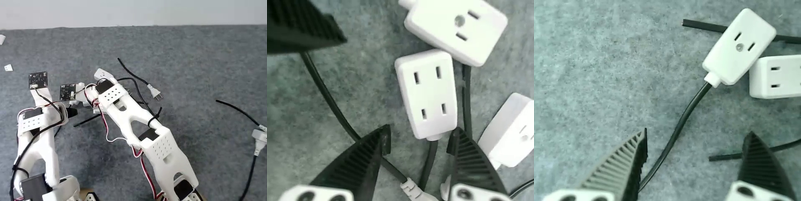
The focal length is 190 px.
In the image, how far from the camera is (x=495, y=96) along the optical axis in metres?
0.148

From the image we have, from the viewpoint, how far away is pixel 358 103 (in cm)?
12.7

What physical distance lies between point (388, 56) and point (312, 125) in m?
0.067

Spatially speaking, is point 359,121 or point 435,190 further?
point 435,190

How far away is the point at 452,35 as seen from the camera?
10.5 centimetres

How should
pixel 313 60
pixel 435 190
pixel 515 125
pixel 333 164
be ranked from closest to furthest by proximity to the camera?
pixel 333 164 < pixel 313 60 < pixel 515 125 < pixel 435 190

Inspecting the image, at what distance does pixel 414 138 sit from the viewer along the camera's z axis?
14.2cm

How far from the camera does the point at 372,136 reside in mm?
115

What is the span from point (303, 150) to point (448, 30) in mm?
117

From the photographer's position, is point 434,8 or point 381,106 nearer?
point 434,8

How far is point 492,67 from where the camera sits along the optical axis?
142mm

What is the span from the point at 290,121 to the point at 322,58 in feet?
0.145

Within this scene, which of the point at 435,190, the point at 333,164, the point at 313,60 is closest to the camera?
the point at 333,164

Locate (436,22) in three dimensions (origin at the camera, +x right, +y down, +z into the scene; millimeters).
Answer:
(20, -41, 101)

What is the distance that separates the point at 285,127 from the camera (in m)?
0.119

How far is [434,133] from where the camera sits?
0.403 ft

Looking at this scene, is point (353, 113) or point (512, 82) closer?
point (353, 113)

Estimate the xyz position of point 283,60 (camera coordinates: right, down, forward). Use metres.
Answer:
(-0.066, -0.022, 0.110)

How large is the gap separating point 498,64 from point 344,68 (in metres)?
0.111

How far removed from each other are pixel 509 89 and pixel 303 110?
5.97 inches

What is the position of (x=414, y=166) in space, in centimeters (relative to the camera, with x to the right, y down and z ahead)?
(1.2, 5.3, 14.8)

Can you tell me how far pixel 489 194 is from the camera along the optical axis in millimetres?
74

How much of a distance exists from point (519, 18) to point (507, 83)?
0.155 ft
